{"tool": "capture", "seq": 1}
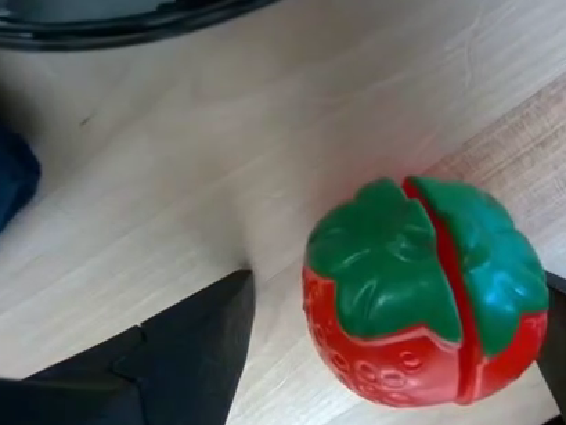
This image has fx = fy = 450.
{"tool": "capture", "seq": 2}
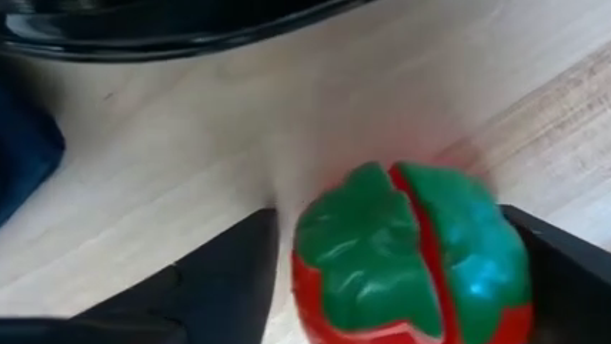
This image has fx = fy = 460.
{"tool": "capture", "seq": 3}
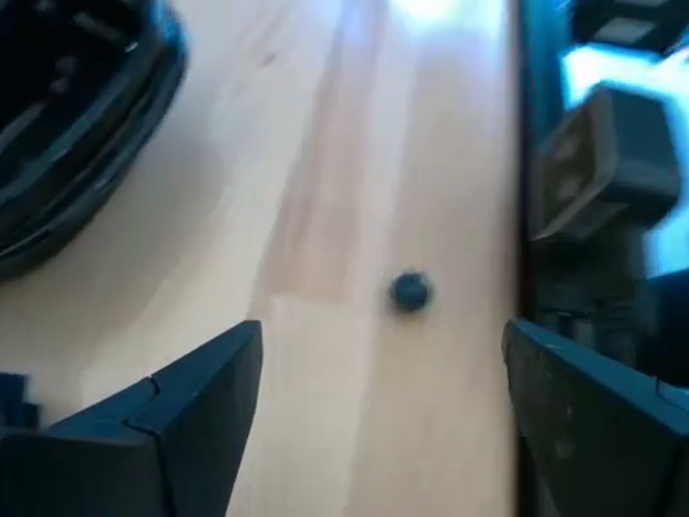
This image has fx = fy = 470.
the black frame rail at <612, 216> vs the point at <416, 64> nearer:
the black frame rail at <612, 216>
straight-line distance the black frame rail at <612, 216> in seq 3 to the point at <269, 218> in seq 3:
12 cm
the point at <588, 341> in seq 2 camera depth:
7 cm
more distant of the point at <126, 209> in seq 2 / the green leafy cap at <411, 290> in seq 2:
the point at <126, 209> in seq 2
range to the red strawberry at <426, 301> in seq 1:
7 cm
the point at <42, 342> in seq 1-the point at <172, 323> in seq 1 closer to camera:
the point at <172, 323> in seq 1
